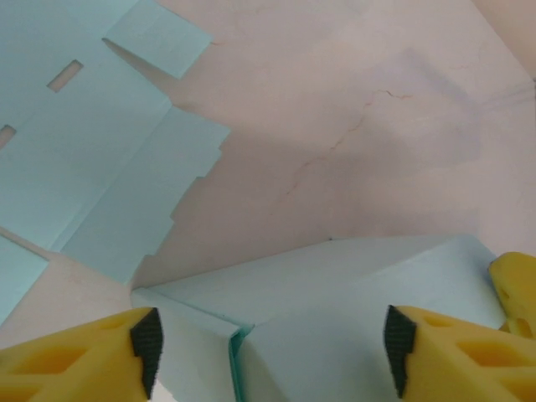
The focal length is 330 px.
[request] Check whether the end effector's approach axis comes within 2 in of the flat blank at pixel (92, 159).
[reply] no
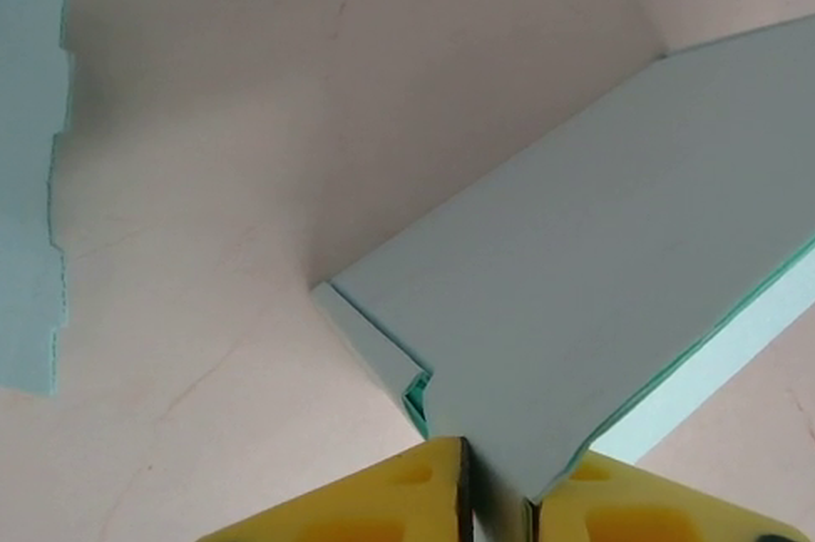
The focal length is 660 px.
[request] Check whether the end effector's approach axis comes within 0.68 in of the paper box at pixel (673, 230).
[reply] no
